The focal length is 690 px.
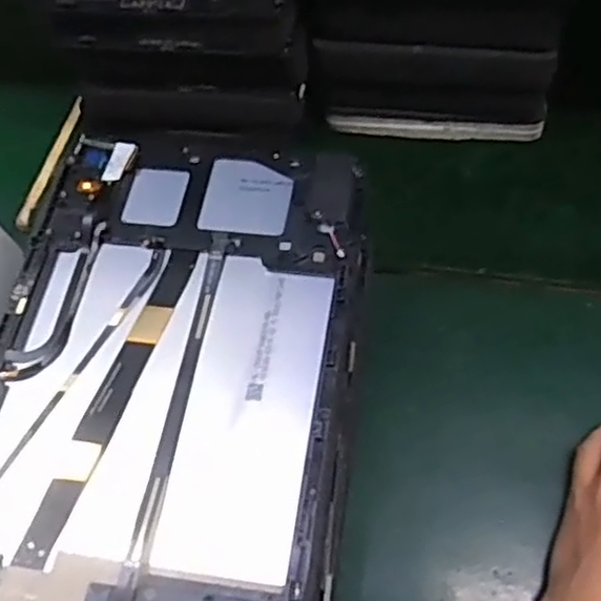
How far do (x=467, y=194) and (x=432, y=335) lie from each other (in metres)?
0.11

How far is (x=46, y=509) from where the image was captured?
10.91 inches

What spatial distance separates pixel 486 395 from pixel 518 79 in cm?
19.9

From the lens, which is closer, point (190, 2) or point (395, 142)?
point (190, 2)

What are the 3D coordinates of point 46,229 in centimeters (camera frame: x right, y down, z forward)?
(-11.9, -3.5, 33.5)

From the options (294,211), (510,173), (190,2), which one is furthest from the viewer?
(510,173)

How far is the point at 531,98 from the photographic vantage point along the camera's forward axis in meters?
0.45

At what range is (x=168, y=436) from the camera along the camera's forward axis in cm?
28.4

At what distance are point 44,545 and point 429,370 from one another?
0.734ft

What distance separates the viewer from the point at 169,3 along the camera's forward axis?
401mm

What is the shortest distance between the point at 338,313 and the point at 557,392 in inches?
6.84

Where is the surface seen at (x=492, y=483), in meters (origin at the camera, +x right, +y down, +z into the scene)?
(0.107, 0.101, 0.379)

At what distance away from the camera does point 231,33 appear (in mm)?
416

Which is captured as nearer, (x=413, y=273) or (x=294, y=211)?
(x=294, y=211)

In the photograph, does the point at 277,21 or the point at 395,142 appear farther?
the point at 395,142

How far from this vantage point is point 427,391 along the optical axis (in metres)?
0.40

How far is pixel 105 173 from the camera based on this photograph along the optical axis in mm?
346

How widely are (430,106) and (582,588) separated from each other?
1.014ft

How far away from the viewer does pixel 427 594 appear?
1.182 ft

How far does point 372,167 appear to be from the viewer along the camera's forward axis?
0.46 metres

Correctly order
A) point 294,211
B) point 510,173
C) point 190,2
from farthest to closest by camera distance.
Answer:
1. point 510,173
2. point 190,2
3. point 294,211

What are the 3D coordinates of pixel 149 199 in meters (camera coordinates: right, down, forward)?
(-0.072, -0.050, 0.337)

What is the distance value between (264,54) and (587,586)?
33.9 cm
